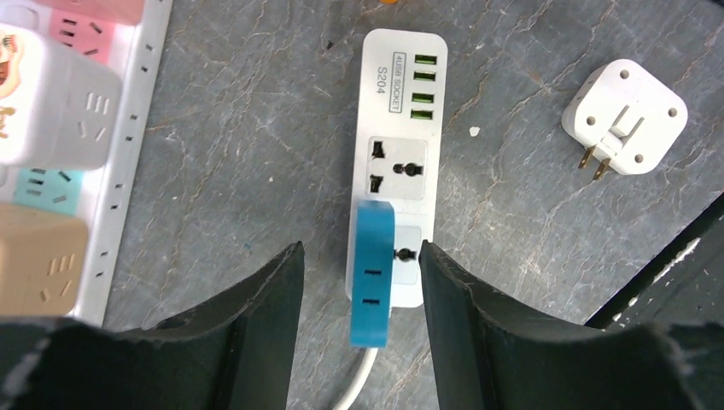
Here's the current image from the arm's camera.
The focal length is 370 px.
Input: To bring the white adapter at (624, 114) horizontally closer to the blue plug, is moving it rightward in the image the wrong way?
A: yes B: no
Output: A
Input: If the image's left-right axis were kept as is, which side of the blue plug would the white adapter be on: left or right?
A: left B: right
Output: B
